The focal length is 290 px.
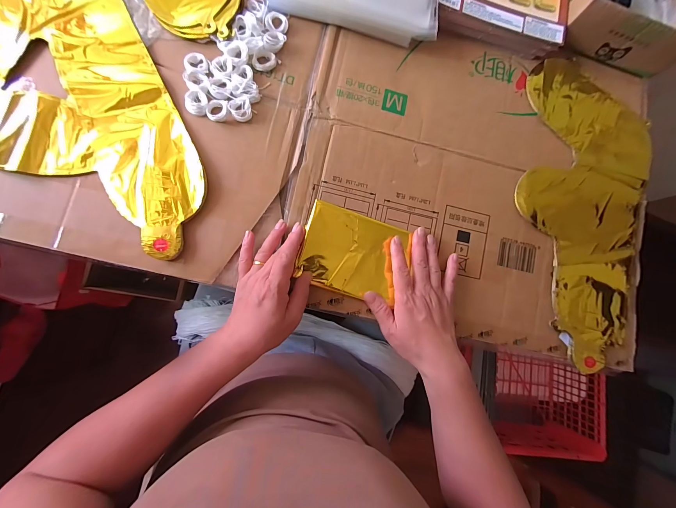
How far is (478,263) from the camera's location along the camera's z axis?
0.390 m

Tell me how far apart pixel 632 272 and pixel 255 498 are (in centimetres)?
56.1

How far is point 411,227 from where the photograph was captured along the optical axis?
0.384 metres

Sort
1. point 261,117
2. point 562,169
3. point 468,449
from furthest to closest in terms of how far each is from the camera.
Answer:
point 562,169
point 261,117
point 468,449

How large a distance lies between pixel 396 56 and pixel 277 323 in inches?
15.74

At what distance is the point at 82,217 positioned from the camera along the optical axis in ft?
1.102

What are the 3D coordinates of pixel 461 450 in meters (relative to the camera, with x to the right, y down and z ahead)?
(0.139, 0.220, 0.320)

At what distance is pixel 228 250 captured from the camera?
351mm

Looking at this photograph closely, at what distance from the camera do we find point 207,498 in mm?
193

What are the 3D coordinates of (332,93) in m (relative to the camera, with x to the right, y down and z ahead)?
(-0.007, -0.217, 0.388)

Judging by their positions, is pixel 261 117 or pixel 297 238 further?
pixel 261 117

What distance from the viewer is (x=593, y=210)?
1.352ft

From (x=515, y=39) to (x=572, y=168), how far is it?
0.670 ft

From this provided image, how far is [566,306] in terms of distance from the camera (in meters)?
0.399

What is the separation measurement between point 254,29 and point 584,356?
2.042ft

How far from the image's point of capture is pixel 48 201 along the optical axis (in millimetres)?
332

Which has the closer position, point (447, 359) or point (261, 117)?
point (447, 359)

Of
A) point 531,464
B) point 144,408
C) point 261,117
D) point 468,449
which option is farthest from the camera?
point 531,464

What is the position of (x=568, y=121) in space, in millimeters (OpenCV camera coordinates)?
(345, -198, 428)

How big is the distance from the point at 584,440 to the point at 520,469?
0.176 m

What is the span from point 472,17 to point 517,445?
2.910ft

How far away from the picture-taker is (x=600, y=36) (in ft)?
1.372
